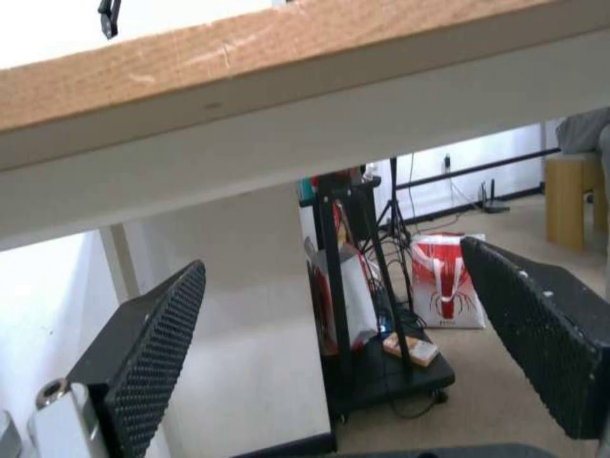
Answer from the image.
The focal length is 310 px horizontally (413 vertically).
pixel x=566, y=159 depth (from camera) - 177.2 cm
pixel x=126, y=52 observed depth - 14.3 cm
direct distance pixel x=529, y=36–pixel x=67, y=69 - 25.3 cm
